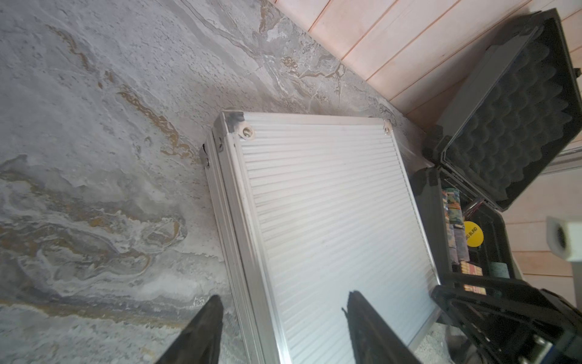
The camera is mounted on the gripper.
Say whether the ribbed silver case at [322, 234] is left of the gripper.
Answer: No
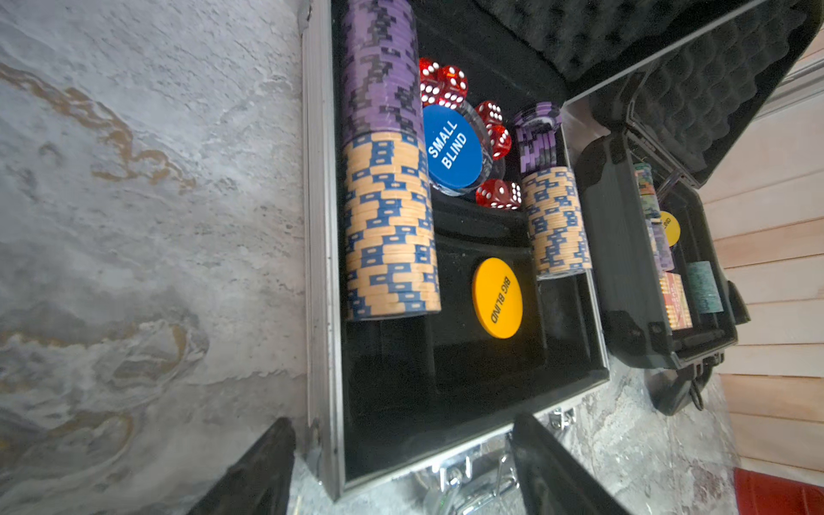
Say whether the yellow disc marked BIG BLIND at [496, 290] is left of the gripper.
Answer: No
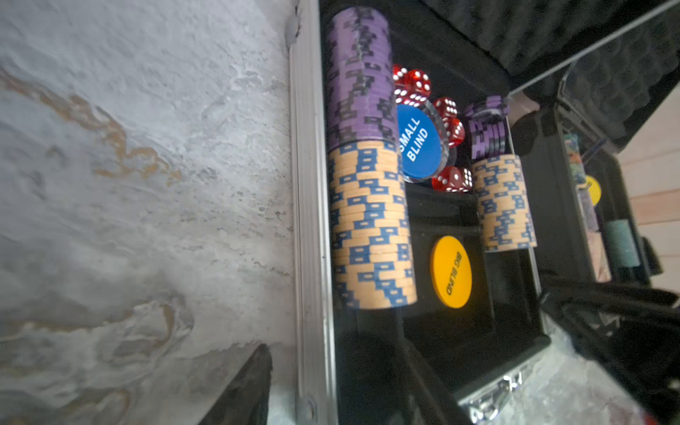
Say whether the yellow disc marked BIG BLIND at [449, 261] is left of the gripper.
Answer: No
